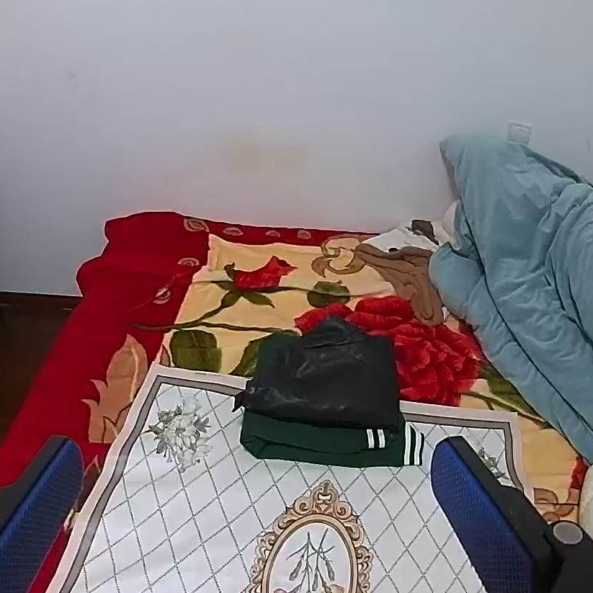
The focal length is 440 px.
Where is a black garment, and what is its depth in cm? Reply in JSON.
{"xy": [336, 377], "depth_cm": 80.2}
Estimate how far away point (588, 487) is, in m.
0.631
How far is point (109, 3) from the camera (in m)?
0.991
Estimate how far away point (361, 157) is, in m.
1.217
